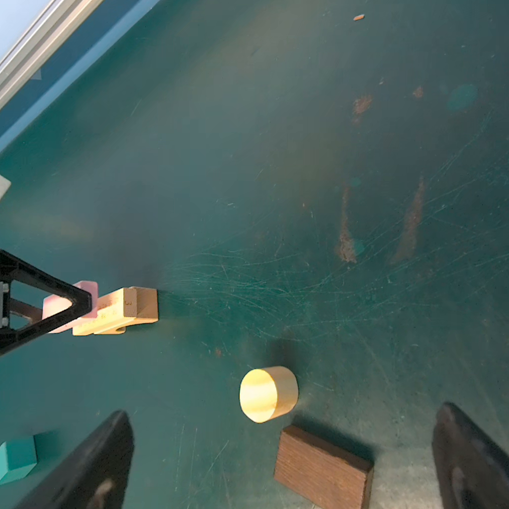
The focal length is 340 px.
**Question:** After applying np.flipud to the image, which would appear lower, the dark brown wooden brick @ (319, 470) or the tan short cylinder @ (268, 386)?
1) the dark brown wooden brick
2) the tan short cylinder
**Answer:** 2

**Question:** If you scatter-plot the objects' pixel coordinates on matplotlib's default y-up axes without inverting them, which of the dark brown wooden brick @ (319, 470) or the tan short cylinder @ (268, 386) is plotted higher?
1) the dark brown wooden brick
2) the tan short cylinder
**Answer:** 1

